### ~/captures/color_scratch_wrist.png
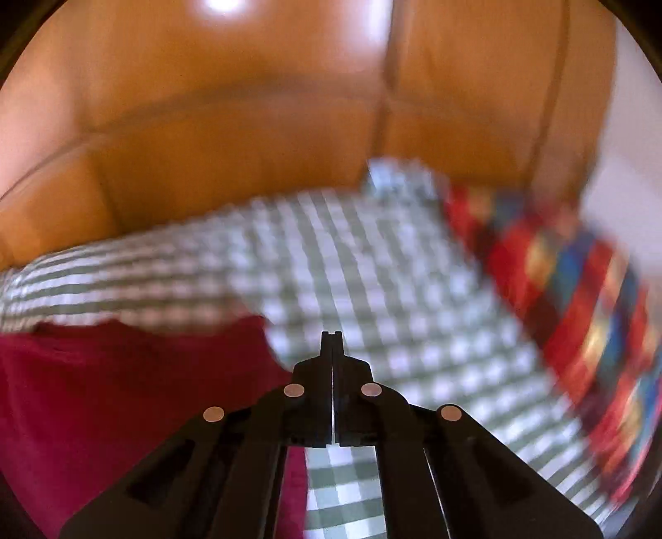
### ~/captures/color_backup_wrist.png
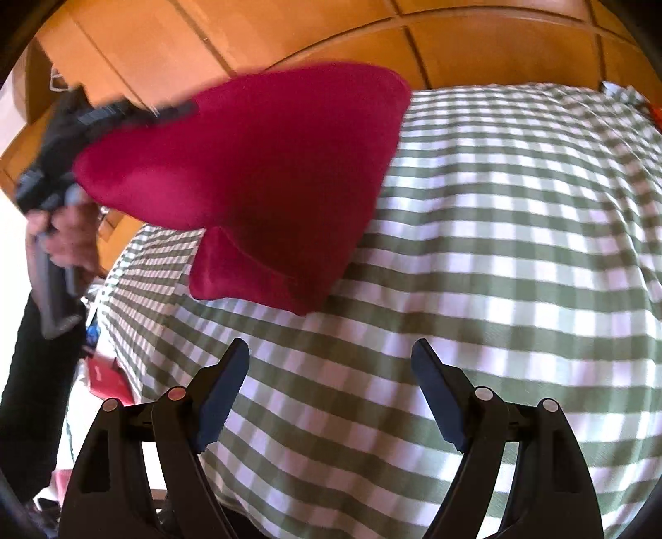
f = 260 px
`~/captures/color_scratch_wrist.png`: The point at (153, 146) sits 22.8 centimetres from the camera.
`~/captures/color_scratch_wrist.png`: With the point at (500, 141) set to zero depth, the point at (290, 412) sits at -27.0 centimetres.
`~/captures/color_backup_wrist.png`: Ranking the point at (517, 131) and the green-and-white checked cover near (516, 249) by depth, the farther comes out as the point at (517, 131).
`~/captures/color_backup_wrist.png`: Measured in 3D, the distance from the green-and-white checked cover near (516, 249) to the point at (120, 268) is 84.9 centimetres.
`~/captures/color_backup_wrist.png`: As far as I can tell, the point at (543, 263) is 11.1 centimetres from the camera.
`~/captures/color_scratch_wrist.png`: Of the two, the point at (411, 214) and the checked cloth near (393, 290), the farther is the point at (411, 214).
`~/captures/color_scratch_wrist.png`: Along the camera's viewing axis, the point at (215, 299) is 18.5 centimetres out.
